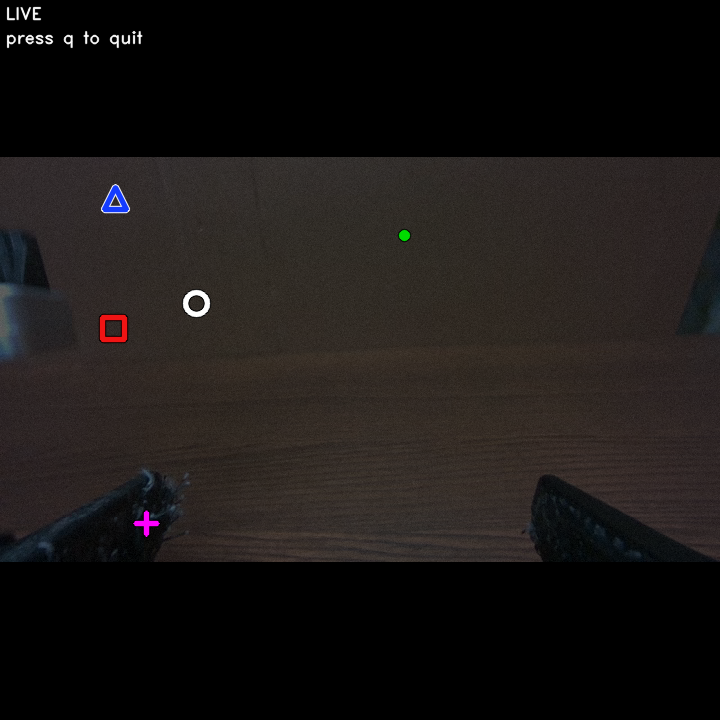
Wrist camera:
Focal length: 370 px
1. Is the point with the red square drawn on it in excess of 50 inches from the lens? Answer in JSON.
{"result": false}
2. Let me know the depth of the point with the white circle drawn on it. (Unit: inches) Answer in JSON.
{"result_in": 24.8}
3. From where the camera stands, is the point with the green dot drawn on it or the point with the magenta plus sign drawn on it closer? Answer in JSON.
{"result": "point with the magenta plus sign drawn on it"}
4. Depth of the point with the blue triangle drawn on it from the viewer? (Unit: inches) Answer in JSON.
{"result_in": 22.3}
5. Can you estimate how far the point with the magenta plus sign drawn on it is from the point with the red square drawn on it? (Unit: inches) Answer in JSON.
{"result_in": 27.9}
